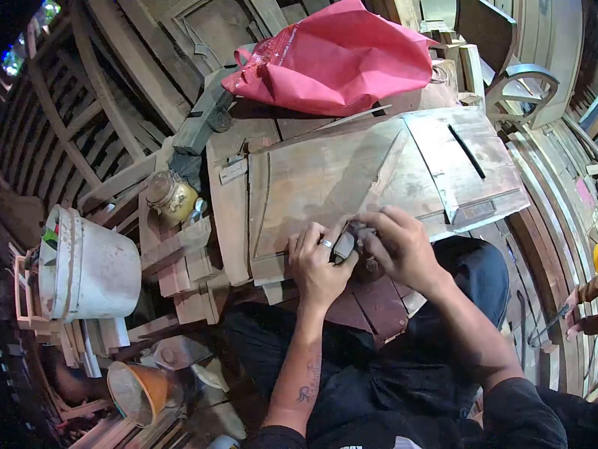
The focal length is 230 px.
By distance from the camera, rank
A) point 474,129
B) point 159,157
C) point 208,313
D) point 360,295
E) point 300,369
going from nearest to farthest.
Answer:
point 300,369
point 474,129
point 208,313
point 159,157
point 360,295

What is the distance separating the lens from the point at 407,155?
0.387 meters

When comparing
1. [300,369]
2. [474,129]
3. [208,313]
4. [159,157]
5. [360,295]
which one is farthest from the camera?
[360,295]

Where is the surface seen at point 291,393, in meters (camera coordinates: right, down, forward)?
(-0.018, 0.292, 0.321)

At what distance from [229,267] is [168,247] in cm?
22.7

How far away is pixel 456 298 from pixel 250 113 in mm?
600

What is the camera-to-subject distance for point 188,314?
1.933 feet

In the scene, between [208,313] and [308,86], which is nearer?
[308,86]

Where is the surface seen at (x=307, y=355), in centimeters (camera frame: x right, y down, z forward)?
(1.0, 20.9, 32.8)

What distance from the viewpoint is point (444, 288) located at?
26.4 centimetres

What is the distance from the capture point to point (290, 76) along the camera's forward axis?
371 mm

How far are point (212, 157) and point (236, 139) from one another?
7.6 centimetres

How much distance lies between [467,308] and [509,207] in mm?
238

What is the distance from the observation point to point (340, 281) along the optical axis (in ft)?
1.086

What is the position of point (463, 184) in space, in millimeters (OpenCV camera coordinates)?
(302, -77, 343)

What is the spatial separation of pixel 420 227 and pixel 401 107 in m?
0.334

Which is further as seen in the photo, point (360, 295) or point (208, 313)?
point (360, 295)

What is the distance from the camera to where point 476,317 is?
241 millimetres

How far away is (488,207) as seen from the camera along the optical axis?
1.043ft

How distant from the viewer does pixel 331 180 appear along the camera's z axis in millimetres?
406

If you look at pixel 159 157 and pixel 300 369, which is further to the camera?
pixel 159 157

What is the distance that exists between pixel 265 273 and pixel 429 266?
0.892 ft

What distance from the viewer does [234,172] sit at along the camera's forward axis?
490mm
